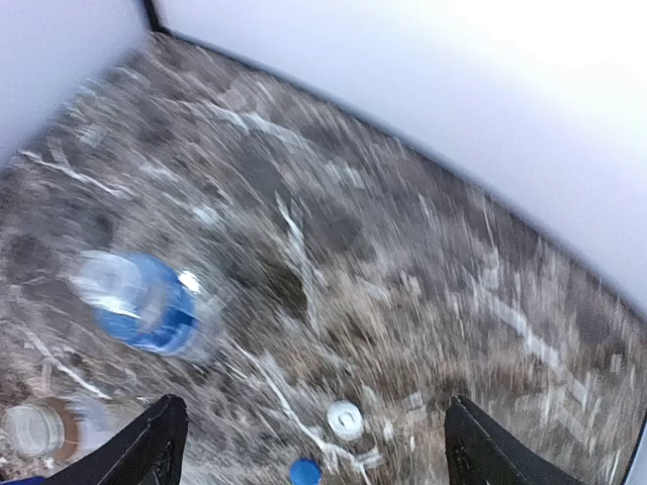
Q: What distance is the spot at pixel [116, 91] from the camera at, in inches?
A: 20.9 inches from the camera.
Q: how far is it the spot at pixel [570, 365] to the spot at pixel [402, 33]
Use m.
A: I'd say 0.475 metres.
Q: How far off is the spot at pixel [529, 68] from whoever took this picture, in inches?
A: Approximately 11.2 inches.
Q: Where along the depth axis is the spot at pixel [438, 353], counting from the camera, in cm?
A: It's 36.5 centimetres away.
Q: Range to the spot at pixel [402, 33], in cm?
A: I'd estimate 34.7 centimetres.
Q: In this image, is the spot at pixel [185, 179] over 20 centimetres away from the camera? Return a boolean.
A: True
